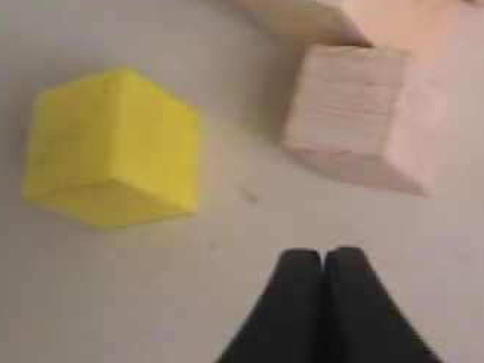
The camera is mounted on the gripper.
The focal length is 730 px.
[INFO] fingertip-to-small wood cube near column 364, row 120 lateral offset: Right: 2 centimetres
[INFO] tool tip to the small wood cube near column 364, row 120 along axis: 17 centimetres
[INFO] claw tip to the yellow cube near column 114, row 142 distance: 24 centimetres
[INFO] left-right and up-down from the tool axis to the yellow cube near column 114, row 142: Left: 9 centimetres, down: 7 centimetres
